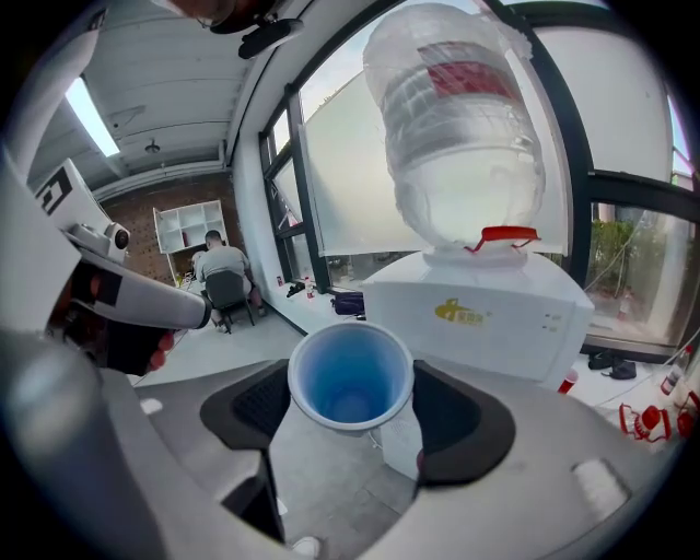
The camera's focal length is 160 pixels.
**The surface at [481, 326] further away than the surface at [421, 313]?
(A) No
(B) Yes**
(A) No

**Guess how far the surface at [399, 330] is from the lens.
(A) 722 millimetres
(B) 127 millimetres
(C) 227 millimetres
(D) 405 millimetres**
(C) 227 millimetres

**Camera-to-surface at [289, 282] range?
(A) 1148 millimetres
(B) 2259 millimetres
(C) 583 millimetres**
(B) 2259 millimetres

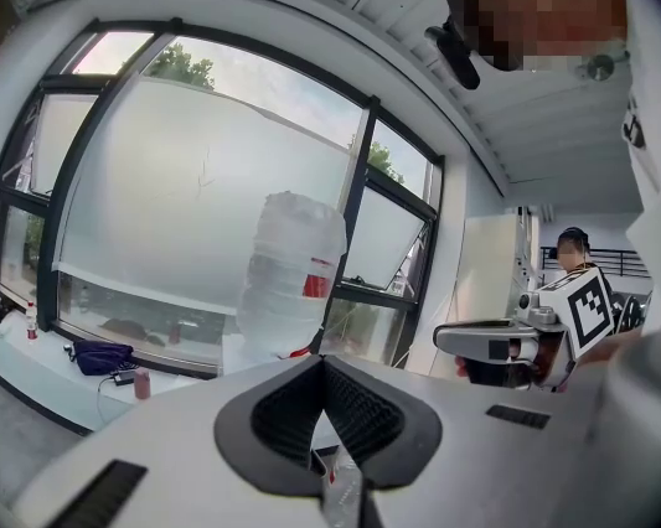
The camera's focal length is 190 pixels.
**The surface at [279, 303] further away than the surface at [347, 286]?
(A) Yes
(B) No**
(B) No

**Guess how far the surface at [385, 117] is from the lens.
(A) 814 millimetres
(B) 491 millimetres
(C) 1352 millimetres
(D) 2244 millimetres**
(C) 1352 millimetres

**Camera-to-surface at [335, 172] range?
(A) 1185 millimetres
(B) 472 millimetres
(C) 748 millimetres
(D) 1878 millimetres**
(A) 1185 millimetres

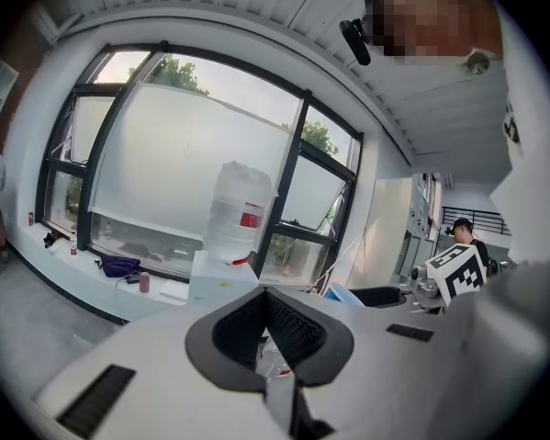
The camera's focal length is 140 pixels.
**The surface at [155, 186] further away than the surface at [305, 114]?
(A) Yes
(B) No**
(B) No

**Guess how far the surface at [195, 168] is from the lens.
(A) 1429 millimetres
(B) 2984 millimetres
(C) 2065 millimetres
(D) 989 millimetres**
(D) 989 millimetres

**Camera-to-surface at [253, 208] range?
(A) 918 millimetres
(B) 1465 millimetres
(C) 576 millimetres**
(C) 576 millimetres

